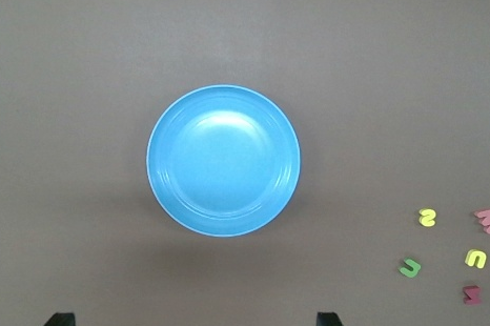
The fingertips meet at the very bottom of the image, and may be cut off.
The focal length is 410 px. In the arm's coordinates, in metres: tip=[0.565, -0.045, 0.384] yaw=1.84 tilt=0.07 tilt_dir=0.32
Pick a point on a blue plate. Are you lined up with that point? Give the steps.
Blue plate: pixel (223, 149)
Spot straight below the gripper: (214, 168)
Gap right in the image ≈ 0.012 m
Gap up in the image ≈ 0.025 m
Image right, in the arm's axes = (cos(yaw), sin(yaw)) = (cos(1.84), sin(1.84)) = (-0.266, 0.964)
Image up, in the arm's axes = (-sin(yaw), cos(yaw)) = (-0.964, -0.266)
Move = gap right · image right + gap up · image up = 0.012 · (-0.266, 0.964) + 0.025 · (-0.964, -0.266) = (-0.027, 0.005) m
Target = tip + move = (0.565, -0.045) + (-0.027, 0.005) = (0.538, -0.040) m
Distance to move = √((-0.027)² + 0.005²) = 0.027 m
Lined up (within 0.02 m)? 0.027 ≥ 0.02, so no
